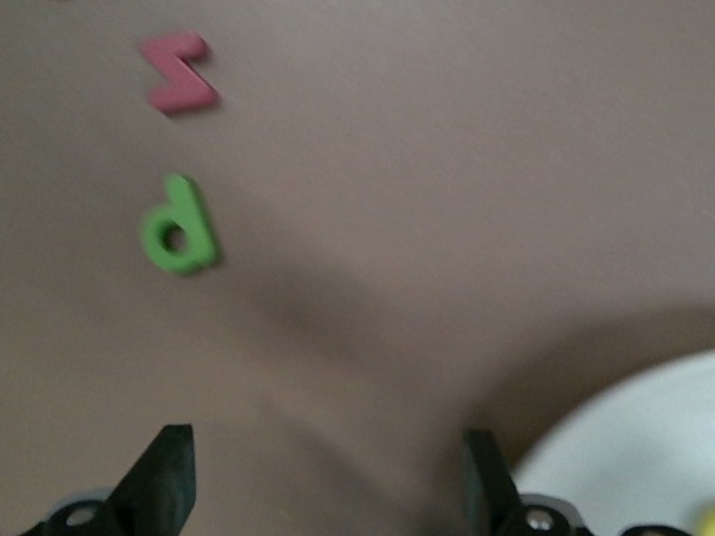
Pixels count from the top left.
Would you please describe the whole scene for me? A pink, zigzag-shaped letter and a green letter that looks like a d lie on a plain brownish surface towards the left. Part of a white rounded object, with a bit of yellow at the photo's edge, is visible at the lower right. Two black gripper fingers reach in from the bottom, and soft shadows fall across the slightly blurry surface.
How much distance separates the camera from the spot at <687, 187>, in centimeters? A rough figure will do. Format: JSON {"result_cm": 20}
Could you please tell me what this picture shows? The picture shows two colourful toy letters on a plain brownish surface, with a white rounded object at the lower right and dark gripper fingers along the bottom edge.
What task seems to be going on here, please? Possibly picking up toy letters.
